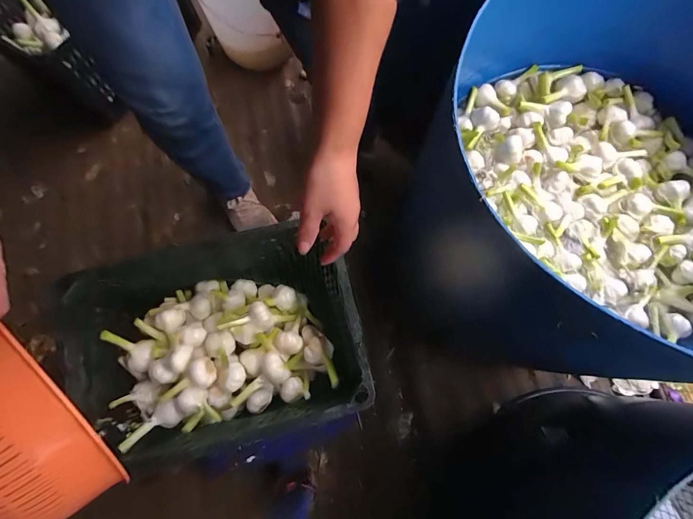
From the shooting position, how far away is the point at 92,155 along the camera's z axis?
970mm

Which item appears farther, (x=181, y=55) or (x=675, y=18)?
(x=675, y=18)

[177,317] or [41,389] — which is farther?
[177,317]

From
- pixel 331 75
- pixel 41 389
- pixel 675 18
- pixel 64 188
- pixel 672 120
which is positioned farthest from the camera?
pixel 64 188

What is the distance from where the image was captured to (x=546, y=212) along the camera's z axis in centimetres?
61.6

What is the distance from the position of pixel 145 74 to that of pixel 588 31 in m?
0.780

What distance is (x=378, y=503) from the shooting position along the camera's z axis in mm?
739

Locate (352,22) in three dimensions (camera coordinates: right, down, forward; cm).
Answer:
(0.4, -18.0, 26.6)

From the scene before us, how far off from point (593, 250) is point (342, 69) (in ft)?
1.761

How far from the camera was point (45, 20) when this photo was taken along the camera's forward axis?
86.5cm

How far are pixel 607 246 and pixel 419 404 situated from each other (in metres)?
0.485

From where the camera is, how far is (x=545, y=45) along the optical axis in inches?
28.62

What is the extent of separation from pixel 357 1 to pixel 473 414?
0.752m

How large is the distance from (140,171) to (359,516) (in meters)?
1.002

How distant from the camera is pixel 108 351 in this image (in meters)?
0.604

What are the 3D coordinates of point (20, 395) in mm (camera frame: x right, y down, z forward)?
(-211, 88, 227)

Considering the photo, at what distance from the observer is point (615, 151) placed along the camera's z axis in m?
0.635

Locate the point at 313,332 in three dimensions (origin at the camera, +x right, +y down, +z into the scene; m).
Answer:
(-0.059, 0.129, 0.617)

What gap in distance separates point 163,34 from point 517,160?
579 mm

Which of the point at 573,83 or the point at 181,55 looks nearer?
the point at 181,55

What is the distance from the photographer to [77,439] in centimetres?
23.9

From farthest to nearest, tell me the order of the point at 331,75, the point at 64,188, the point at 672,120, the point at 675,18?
the point at 64,188 > the point at 672,120 > the point at 675,18 > the point at 331,75

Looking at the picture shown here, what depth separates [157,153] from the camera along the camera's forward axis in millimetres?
965
